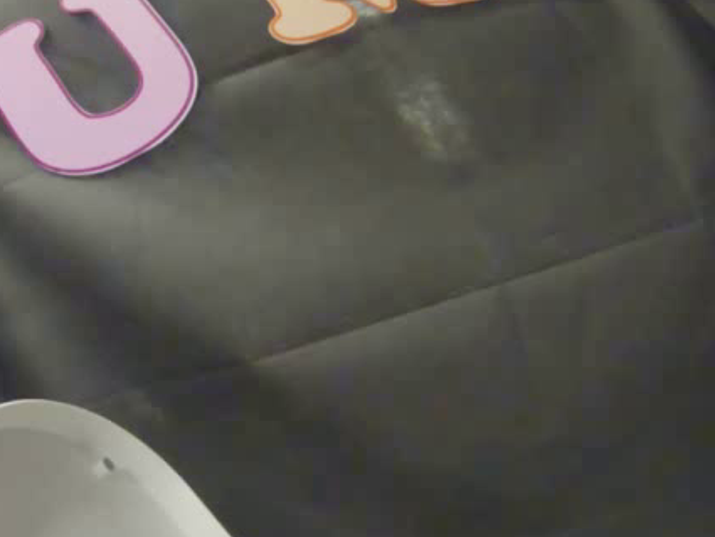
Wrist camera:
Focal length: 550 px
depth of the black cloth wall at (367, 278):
649 mm
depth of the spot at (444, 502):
643 mm
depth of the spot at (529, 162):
660 mm
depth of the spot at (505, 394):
647 mm
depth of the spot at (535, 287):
653 mm
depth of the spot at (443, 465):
644 mm
